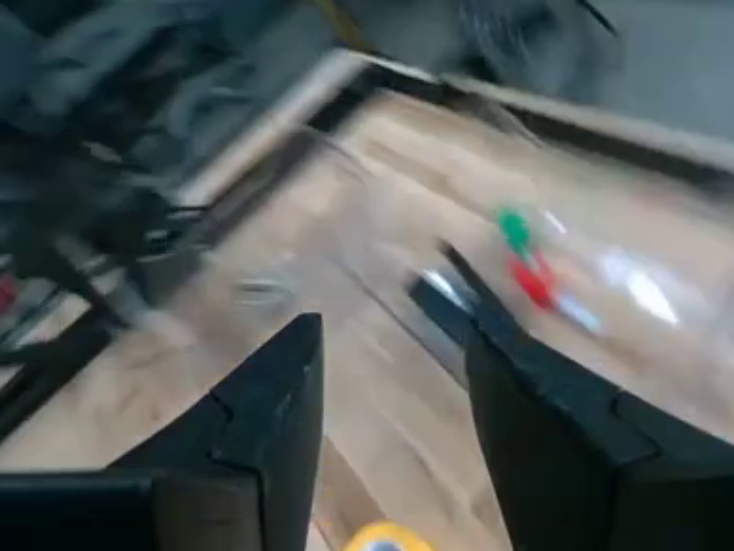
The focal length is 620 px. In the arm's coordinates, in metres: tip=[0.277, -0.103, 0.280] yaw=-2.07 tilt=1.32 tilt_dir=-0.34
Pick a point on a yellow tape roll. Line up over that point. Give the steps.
Yellow tape roll: at (384, 540)
Spot straight below the gripper: below the picture
Error right in the picture: about -0.138 m
Error up in the picture: about 0.102 m
Picture right, in the arm's axes = (cos(yaw), sin(yaw)) = (cos(-2.07), sin(-2.07)) = (-0.479, -0.878)
Picture up, in the arm's axes = (-sin(yaw), cos(yaw)) = (0.878, -0.479)
Move = error right * picture right + error up * picture up = -0.138 * (-0.479, -0.878) + 0.102 * (0.878, -0.479) = (0.156, 0.072) m
Target = tip + move = (0.277, -0.103) + (0.156, 0.072) = (0.433, -0.031) m
Distance to move = sqrt(0.156^2 + 0.072^2) = 0.172 m
Lined up already (within 0.02 m)? 0.172 >= 0.02, so no
